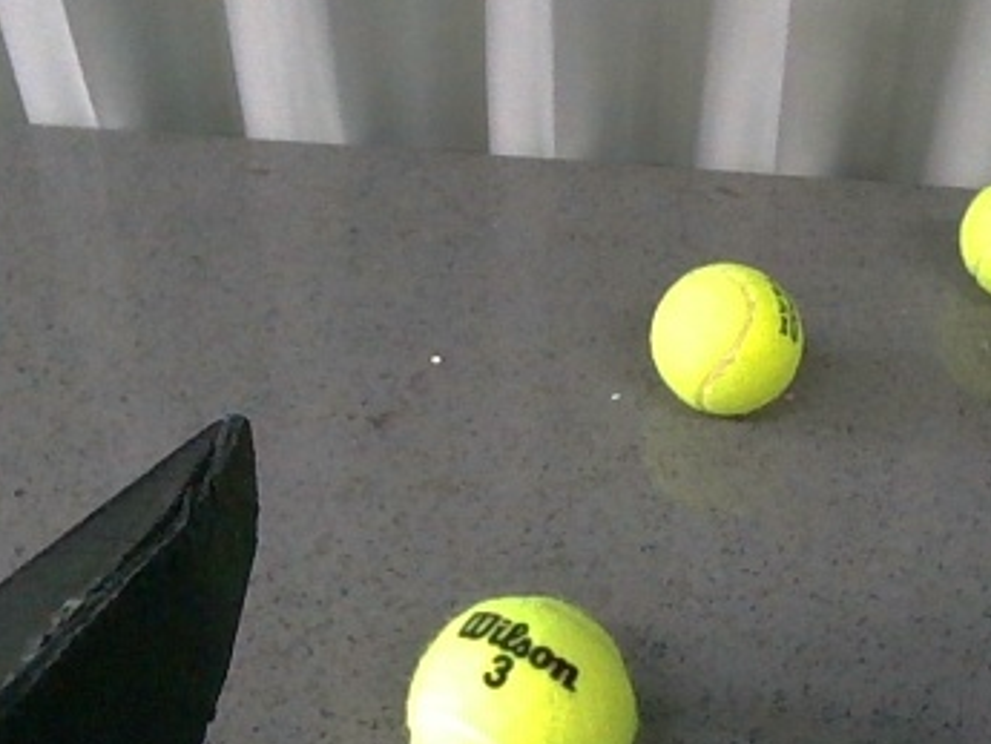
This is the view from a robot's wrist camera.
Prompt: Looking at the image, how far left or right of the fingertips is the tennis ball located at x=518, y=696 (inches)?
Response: 1.4in left

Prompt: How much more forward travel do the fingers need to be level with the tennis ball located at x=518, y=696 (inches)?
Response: Around 5.3in

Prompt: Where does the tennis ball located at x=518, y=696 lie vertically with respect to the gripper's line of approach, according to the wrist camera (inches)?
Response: 8.1in down

